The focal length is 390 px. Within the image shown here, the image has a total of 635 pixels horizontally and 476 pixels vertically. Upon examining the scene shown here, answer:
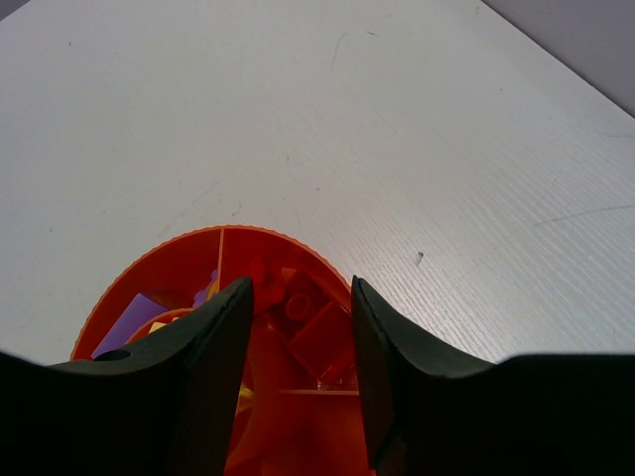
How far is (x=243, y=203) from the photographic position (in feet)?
0.977

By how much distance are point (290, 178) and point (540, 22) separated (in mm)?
213

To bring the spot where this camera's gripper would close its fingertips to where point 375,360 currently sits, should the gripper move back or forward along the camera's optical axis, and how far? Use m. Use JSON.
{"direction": "back", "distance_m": 0.060}

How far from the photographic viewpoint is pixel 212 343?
0.092 metres

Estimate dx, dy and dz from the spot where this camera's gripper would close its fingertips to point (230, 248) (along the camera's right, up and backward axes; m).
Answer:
(-0.035, 0.014, -0.036)

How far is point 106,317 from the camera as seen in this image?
0.193m

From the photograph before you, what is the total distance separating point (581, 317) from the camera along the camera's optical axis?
0.224 metres

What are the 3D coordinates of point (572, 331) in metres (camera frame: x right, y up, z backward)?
(0.148, -0.051, -0.223)

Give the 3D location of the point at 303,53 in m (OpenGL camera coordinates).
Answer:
(-0.013, 0.164, -0.331)

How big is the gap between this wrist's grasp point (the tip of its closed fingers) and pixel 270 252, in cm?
4.4

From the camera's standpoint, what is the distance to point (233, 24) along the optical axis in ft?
1.184

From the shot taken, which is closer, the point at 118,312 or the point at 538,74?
the point at 118,312

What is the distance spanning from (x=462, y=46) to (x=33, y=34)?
1.481ft

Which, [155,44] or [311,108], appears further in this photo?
[155,44]

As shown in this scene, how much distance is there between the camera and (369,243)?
0.874ft

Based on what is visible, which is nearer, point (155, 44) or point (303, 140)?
point (303, 140)

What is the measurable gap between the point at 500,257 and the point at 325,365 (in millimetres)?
137

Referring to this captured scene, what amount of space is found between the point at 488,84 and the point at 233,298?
0.261 meters

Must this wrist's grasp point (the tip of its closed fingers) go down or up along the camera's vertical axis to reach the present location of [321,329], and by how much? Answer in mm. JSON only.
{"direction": "down", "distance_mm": 22}

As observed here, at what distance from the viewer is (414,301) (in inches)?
9.76

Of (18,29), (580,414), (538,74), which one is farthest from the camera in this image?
(18,29)

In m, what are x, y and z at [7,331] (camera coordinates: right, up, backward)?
(-0.251, -0.071, -0.310)

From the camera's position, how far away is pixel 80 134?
0.361 metres

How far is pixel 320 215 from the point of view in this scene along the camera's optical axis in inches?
11.06

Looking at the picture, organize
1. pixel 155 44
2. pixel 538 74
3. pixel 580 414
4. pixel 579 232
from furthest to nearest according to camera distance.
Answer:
pixel 155 44 > pixel 538 74 > pixel 579 232 > pixel 580 414

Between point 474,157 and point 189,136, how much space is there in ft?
0.754

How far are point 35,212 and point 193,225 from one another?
16.2 centimetres
